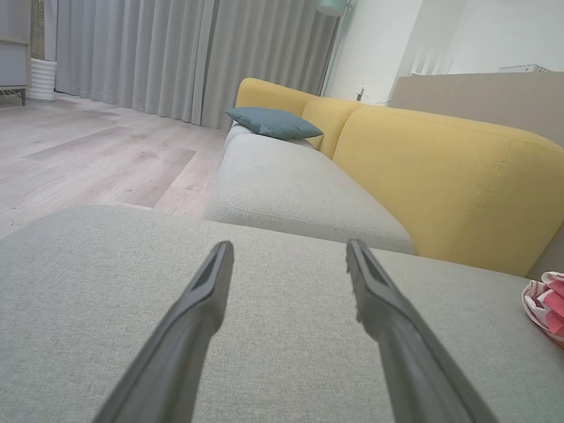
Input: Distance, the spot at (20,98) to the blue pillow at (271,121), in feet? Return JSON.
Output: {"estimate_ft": 8.5}
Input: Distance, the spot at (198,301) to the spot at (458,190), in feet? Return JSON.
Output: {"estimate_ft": 2.7}
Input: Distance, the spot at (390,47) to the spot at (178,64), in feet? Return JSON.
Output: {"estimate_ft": 8.2}
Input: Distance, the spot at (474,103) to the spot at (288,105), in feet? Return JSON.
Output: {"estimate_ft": 6.3}
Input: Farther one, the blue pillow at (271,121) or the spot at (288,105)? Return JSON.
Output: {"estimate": "spot at (288,105)"}
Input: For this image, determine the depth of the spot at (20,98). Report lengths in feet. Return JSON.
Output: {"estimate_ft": 8.7}
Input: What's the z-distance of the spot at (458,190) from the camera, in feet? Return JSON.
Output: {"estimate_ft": 2.4}
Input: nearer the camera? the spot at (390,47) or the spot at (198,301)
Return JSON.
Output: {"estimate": "spot at (198,301)"}
